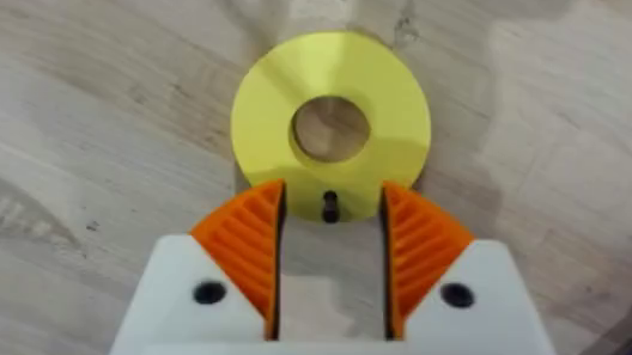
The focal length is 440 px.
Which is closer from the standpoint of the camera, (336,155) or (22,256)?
(336,155)

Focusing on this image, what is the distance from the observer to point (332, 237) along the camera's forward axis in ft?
0.766

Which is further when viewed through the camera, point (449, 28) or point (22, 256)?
point (22, 256)

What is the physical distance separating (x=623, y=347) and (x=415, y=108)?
0.190m

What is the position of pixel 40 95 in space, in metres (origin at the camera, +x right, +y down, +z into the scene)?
(-0.136, -0.041, 0.216)

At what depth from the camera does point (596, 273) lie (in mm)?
228

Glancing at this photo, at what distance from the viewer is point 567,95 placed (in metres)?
0.196

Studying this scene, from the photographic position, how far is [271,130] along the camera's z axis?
0.648 ft

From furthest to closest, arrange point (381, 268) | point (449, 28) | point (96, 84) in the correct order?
point (381, 268), point (96, 84), point (449, 28)

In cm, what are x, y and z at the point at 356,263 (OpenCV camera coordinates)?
(2.2, 4.7, 23.8)

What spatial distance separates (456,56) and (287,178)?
0.094 meters

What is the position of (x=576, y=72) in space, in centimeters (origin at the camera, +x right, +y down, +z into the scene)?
(11.5, -4.7, 19.2)

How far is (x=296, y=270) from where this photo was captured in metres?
0.243

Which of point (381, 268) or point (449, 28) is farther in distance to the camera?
point (381, 268)

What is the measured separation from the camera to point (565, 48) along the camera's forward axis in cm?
18.9

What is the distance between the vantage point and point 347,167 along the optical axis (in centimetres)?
20.4

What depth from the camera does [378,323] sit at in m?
0.252

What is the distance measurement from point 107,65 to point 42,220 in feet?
0.328

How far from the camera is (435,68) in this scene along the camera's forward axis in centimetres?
19.6

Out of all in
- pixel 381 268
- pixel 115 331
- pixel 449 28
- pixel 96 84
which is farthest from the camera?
pixel 115 331

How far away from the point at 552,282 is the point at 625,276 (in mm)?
37

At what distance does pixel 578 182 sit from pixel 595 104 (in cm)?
3.8

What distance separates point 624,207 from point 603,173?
0.87 inches
